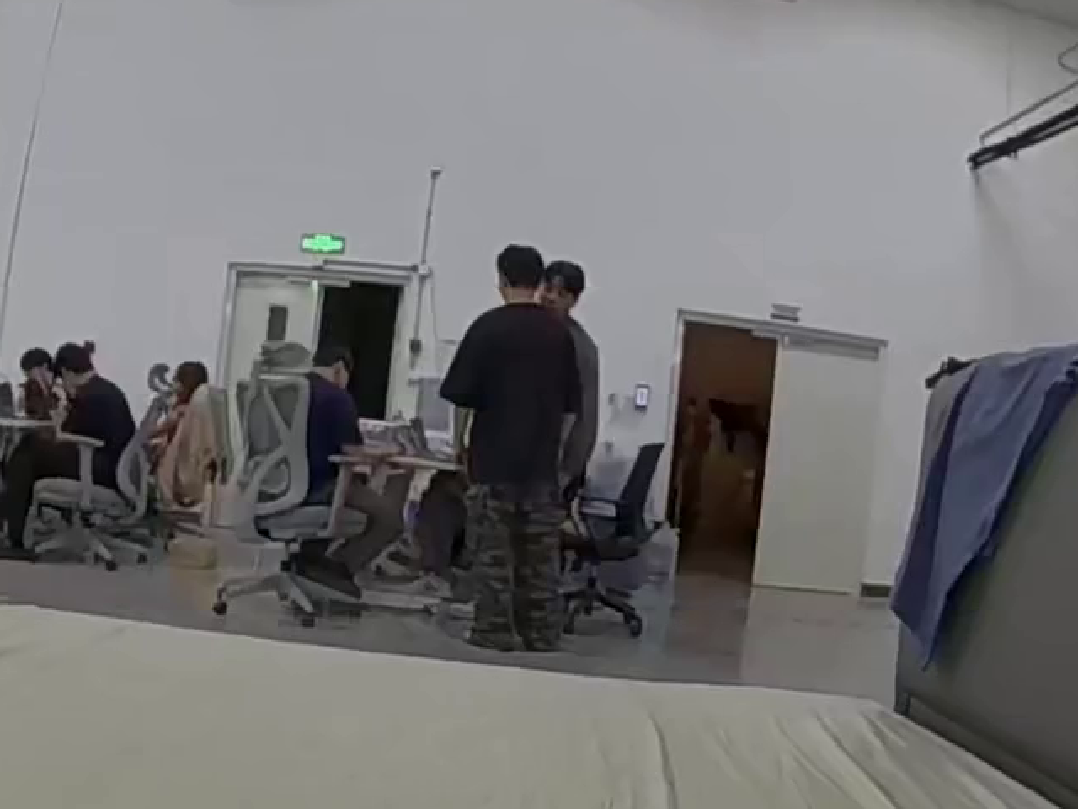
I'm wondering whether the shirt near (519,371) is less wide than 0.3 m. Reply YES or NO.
NO
